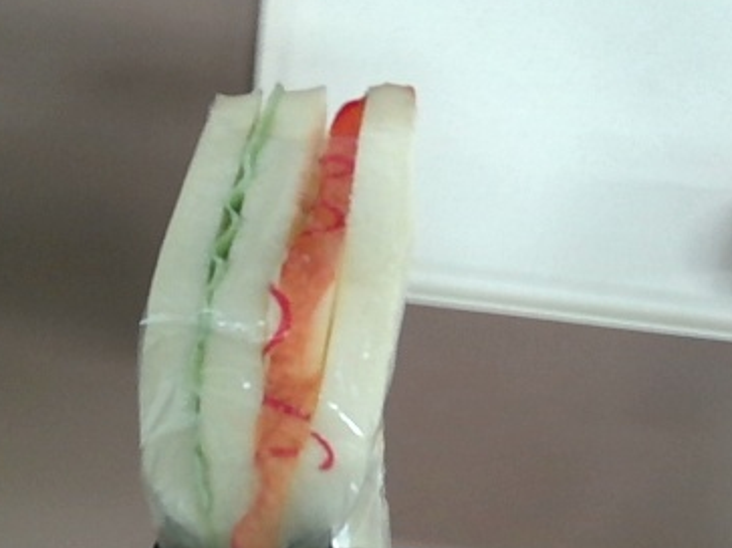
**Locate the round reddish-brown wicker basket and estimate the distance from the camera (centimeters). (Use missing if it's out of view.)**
missing

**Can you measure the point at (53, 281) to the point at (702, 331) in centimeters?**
35.8

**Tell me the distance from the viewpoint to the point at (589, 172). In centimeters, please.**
39.8

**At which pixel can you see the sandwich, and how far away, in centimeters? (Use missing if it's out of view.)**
(281, 353), 13.4 cm

